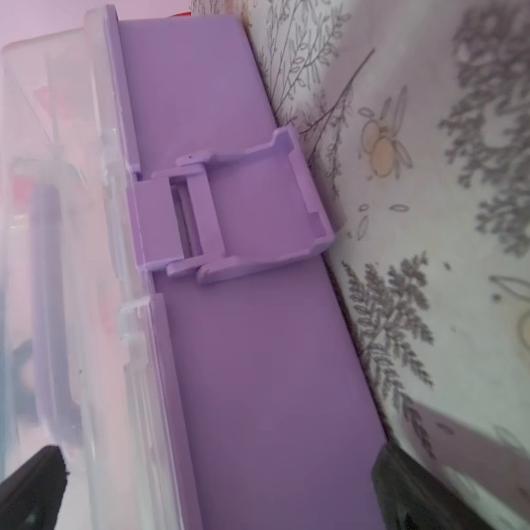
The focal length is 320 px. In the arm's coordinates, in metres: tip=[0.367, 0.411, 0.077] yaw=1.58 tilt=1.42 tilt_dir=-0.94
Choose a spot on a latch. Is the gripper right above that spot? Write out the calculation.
Latch: at (228, 209)
Where the gripper would land: (217, 465)
Offset right in the image: about -0.079 m, ignoring height (the point only appears right of the landing spot because of the viewpoint)
Offset up in the image: about 0.010 m
Image right, in the arm's axes = (cos(yaw), sin(yaw)) = (cos(1.58), sin(1.58)) = (-0.009, 1.000)
Image up, in the arm's axes = (-sin(yaw), cos(yaw)) = (-1.000, -0.009)
Move = offset right * image right + offset up * image up = -0.079 * (-0.009, 1.000) + 0.010 * (-1.000, -0.009) = (-0.009, -0.079) m
Target = tip + move = (0.367, 0.411) + (-0.009, -0.079) = (0.358, 0.332) m
Distance to move = sqrt((-0.009)^2 + (-0.079)^2) = 0.080 m
Lined up (within 0.02 m)? 0.080 >= 0.02, so no
